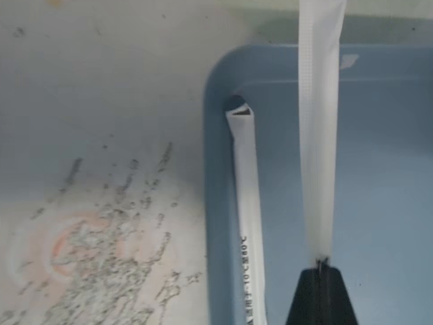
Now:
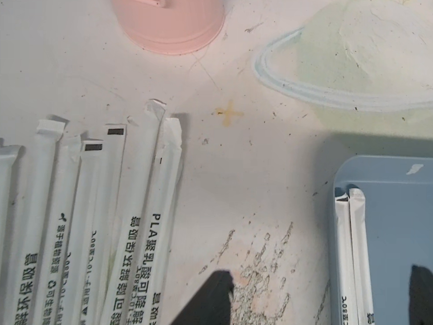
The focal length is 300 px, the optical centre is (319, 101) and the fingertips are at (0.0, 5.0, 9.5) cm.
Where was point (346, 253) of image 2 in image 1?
[247, 183]
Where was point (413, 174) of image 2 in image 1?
[348, 69]
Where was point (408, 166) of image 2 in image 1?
[340, 57]
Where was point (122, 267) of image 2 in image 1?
out of view
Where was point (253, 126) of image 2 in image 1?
[101, 5]
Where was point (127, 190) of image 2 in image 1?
out of view
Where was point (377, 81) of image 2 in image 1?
out of view
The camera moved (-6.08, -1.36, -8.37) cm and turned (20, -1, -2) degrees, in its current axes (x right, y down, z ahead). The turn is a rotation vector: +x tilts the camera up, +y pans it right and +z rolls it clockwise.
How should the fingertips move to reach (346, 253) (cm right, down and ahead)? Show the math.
Match in image 1: (247, 183)
Lens distortion: small
Without the rotation = (247, 183) rotated by (-20, 1, 2) degrees = (235, 309)
Disparity in x = 235 − 346 = -111 px
Pixels from centre = 235 − 319 = -84 px
Depth = (focal length × move right − pixels from centre × move ahead) ÷ disparity = (300 × (-6.08) − (-84) × (-8.37)) ÷ (-111) = (-1824 − 703.08) ÷ (-111) = -2527.08 ÷ (-111) = 22.8 cm
Right of the camera ≈ 2.1 cm
Down from the camera ≈ 10.6 cm
Offset = (right, down, depth) − fingertips = (2.1, 10.6, 22.8) − (0.0, 5.0, 9.5) = (2.1, 5.6, 13.3) cm
Between the fingers? no
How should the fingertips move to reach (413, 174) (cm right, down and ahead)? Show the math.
Match in image 1: (348, 69)
Lens distortion: small
Without the rotation = (348, 69) rotated by (-20, 1, 2) degrees = (353, 177)
Disparity in x = 353 − 413 = -60 px
Pixels from centre = 353 − 319 = 34 px
Depth = (focal length × move right − pixels from centre × move ahead) ÷ disparity = (300 × (-6.08) − 34 × (-8.37)) ÷ (-60) = (-1824 − (-284.58)) ÷ (-60) = -1539.42 ÷ (-60) = 25.7 cm
Right of the camera ≈ 8.1 cm
Down from the camera ≈ 5.8 cm
Offset = (right, down, depth) − fingertips = (8.1, 5.8, 25.7) − (0.0, 5.0, 9.5) = (8.1, 0.8, 16.2) cm
Between the fingers? no
